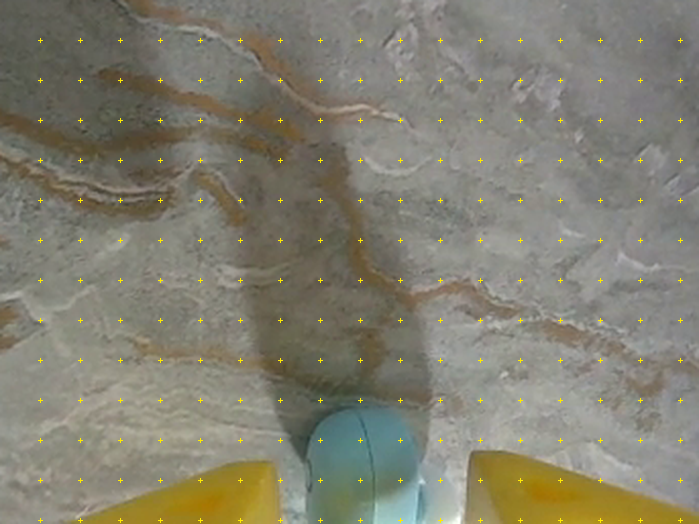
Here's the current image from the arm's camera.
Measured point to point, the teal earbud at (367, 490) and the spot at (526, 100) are 5.2 centimetres apart.
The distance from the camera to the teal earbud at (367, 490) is 9.9 centimetres.
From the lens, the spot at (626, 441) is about 13.2 centimetres away.
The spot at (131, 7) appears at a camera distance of 7.9 centimetres.
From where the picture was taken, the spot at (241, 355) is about 10.0 centimetres away.
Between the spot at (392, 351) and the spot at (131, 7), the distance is 5.5 centimetres.
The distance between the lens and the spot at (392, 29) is 8.9 centimetres.
